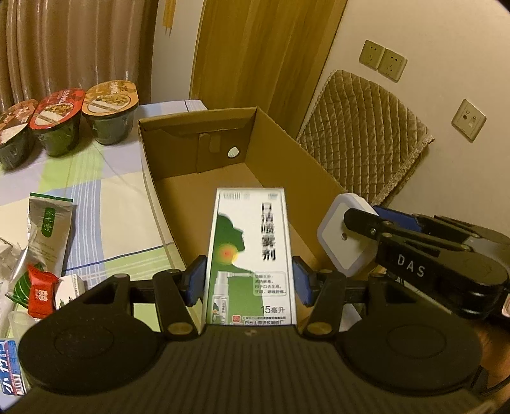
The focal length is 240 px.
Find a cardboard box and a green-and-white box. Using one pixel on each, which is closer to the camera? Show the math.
Cardboard box: pixel (186, 148), depth: about 39.1 cm
Green-and-white box: pixel (248, 278), depth: about 13.4 cm
Comparison: 13.4 < 39.1
Closer to the camera: green-and-white box
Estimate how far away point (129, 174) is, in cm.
40.7
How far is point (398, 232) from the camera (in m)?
0.14
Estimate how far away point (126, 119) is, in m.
0.42
